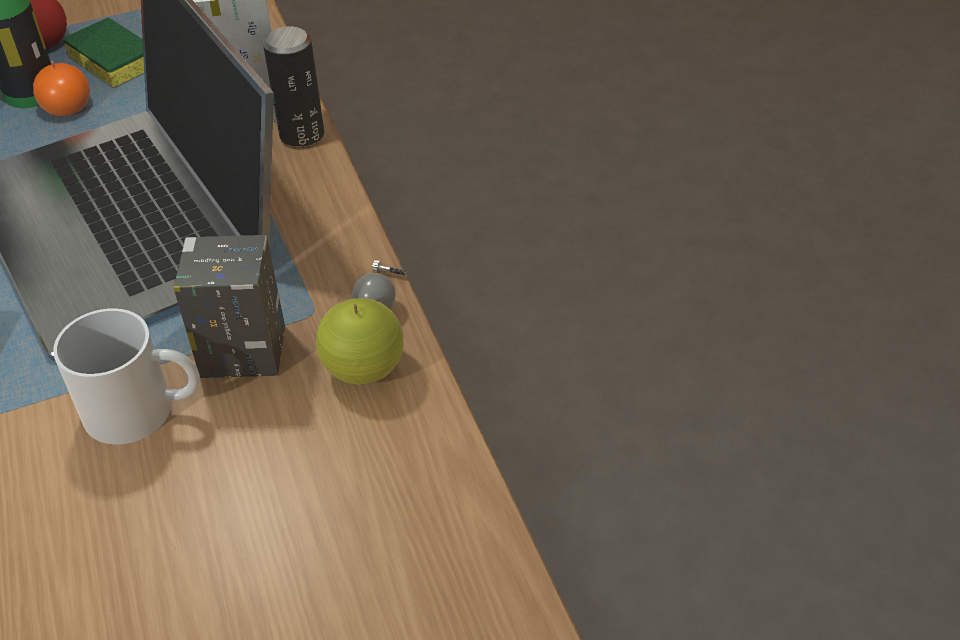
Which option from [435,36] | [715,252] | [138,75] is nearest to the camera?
[138,75]

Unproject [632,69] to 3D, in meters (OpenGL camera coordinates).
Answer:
(0.402, 0.660, -2.977)

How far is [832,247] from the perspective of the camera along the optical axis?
97.56 inches

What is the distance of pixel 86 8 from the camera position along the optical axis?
5.103 ft

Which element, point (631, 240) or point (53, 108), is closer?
point (53, 108)

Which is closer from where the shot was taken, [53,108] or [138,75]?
[53,108]

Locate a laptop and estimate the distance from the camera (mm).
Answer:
(141, 181), 1266 mm

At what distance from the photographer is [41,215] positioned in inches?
48.35

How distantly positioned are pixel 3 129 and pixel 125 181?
0.702 ft

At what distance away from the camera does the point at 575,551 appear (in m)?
1.948

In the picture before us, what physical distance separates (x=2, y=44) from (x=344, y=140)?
1479 millimetres

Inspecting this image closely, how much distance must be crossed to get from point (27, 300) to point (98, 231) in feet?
0.373

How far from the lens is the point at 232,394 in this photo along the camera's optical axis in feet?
3.478

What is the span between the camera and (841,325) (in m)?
2.313

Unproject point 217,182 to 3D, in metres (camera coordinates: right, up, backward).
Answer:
(-0.280, 0.147, -1.206)

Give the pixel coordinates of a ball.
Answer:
(375, 289)

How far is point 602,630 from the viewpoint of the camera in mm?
1843

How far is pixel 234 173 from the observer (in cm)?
115.4

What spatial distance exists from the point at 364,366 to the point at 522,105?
76.94 inches
